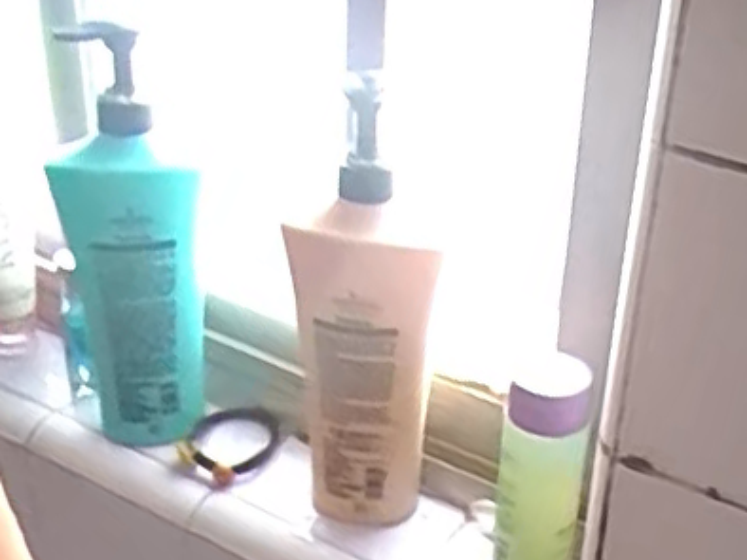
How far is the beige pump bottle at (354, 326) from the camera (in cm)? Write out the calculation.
Edges: (348, 71), (400, 524)
Actual size ≈ 26.6 cm
Apparent size = √((400 - 348)² + (524 - 71)²) = 456 px
Focal length ≈ 1080 px
Distance from the camera = focal length · actual size / apparent size = 1080 · 26.6 / 456 = 63.0 cm
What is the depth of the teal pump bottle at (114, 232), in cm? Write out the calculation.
Edges: (86, 22), (180, 440)
Actual size ≈ 27.4 cm
Apparent size = √((180 - 86)² + (440 - 22)²) = 428 px
Distance from the camera = focal length · actual size / apparent size = 1080 · 27.4 / 428 = 69.1 cm
